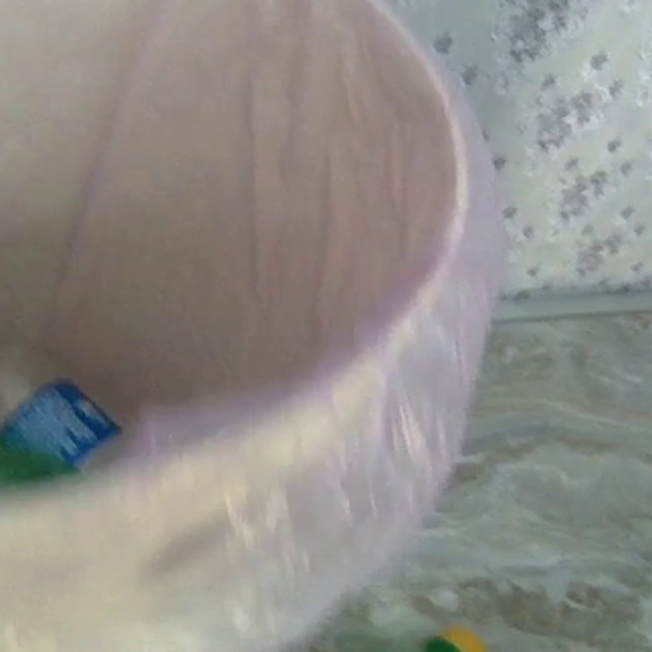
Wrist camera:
Does going left move the gripper away from the blue label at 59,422?

No

Which lateral side of the fingertips, as seen in the photo, is the bin at 71,77 on?

Left

